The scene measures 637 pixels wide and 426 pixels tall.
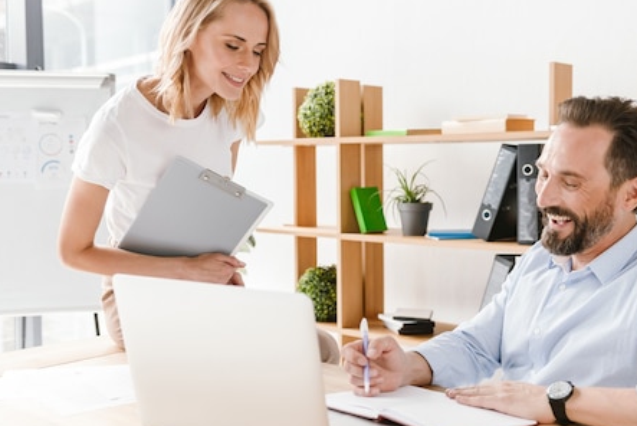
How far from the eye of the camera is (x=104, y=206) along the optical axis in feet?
6.28

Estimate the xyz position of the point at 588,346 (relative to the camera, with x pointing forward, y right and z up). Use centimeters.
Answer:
(150, 47, -23)

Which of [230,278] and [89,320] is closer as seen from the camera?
[230,278]

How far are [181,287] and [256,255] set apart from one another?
280 cm

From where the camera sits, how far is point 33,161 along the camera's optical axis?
3.12 meters

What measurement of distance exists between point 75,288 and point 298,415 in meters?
2.23

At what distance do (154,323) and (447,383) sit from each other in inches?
24.0

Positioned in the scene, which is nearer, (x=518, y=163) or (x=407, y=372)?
(x=407, y=372)

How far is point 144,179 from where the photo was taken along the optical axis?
1.94 meters

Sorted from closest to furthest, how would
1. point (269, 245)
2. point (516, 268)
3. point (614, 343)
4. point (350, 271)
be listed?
point (614, 343) < point (516, 268) < point (350, 271) < point (269, 245)

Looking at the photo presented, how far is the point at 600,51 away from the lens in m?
2.83

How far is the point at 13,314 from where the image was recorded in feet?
10.0

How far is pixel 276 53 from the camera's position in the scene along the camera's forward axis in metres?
2.09

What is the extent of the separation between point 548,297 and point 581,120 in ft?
1.14

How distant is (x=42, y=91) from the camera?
10.3 feet

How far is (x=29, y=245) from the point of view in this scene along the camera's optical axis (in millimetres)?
3083

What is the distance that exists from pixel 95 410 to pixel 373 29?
7.75ft

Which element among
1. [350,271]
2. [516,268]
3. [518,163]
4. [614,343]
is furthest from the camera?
[350,271]

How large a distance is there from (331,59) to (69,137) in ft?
3.71

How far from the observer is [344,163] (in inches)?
124

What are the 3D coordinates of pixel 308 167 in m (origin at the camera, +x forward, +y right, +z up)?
(3.48, -0.04, 0.19)

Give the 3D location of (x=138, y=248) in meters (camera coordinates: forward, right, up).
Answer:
(1.81, -0.38, -0.07)
